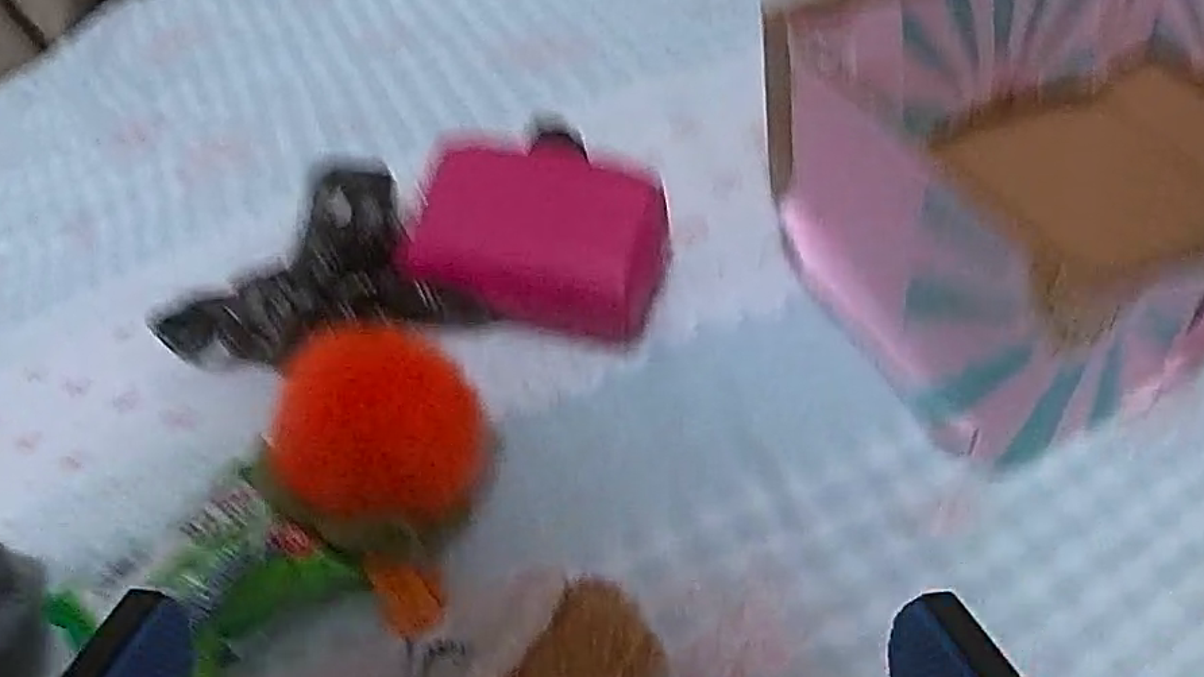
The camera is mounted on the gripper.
<question>Pulling the orange pom-pom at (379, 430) toward the side edge of the photo it's farthest from: left or right?
1) right
2) left</question>
<answer>1</answer>
<question>Which direction of camera yaw, left or right, would bring the cardboard box at (1046, 169) closer to the middle of the image?
1) left
2) right</question>
<answer>2</answer>
<question>Suppose the planner flips the frame vertically. Which side, right or left, holds the cardboard box at (1046, 169)?
1) right
2) left</question>
<answer>1</answer>
<question>Which way does the orange pom-pom travel if it's shoved outward, away from the photo's middle, left or right?
1) left
2) right</question>
<answer>1</answer>
